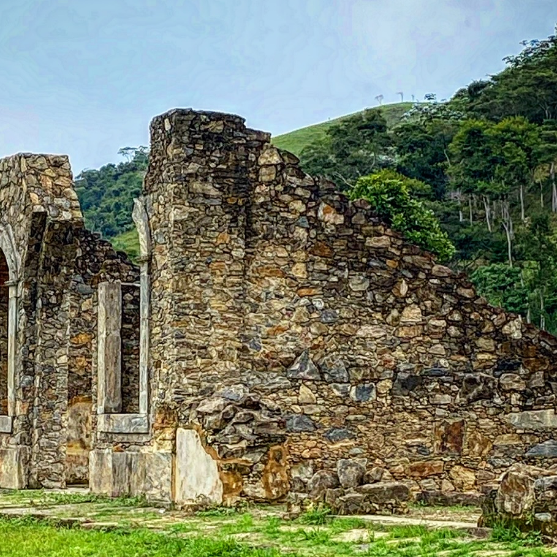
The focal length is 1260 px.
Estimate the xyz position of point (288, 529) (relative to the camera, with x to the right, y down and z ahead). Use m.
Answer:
(0.08, 2.03, 10.15)

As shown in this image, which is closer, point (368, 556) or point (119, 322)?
point (368, 556)

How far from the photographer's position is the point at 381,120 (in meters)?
71.5

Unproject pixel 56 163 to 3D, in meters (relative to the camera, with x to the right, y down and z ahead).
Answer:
(-3.16, -1.63, 17.99)

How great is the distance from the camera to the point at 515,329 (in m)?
14.6

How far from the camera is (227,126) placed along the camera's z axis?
14783 millimetres

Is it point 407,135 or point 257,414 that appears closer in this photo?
point 257,414

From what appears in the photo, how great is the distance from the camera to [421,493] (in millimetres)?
12968

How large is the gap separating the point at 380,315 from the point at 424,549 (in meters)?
6.34

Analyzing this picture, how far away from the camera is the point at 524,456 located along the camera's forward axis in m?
14.3

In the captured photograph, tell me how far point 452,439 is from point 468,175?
161 ft

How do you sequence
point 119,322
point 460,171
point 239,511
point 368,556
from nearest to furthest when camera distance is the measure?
point 368,556 < point 239,511 < point 119,322 < point 460,171

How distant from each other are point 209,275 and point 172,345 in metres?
0.92

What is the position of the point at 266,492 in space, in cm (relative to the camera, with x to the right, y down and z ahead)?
(-12, 216, 1267)

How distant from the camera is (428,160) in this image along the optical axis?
67.2 metres

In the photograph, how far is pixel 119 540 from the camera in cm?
1018

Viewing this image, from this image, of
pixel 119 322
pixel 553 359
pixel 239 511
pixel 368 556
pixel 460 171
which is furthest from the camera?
pixel 460 171

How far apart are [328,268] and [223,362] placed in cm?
165

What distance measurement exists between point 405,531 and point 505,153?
55.0 m

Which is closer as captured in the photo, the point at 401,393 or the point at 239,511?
the point at 239,511

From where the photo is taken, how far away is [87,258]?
58.4 feet

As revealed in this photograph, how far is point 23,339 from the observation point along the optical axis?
57.9ft

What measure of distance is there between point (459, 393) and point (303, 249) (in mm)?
2433
